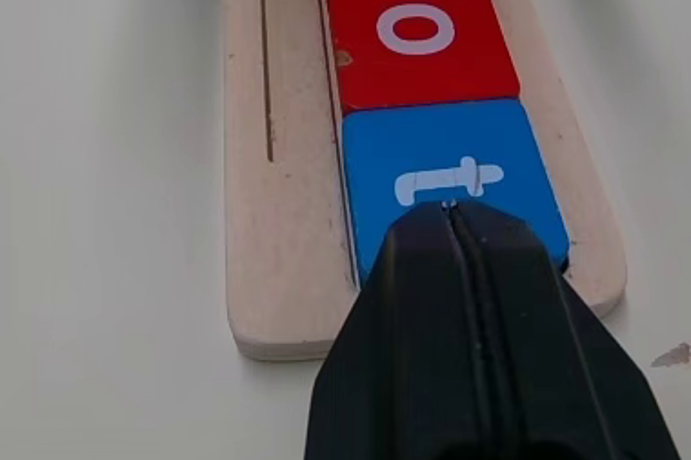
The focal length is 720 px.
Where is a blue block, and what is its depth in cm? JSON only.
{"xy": [470, 144], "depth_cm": 11.7}
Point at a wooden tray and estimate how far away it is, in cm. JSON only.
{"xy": [291, 290], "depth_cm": 11.2}
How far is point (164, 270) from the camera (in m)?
0.12
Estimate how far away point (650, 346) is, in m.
0.11
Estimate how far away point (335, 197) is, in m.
0.12
